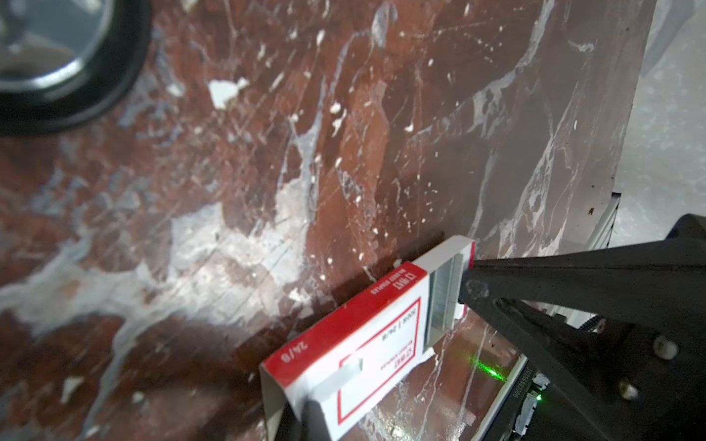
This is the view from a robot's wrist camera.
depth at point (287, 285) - 90 millimetres
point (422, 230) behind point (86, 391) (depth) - 83 millimetres
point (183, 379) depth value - 72 millimetres
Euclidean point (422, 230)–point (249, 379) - 85 millimetres
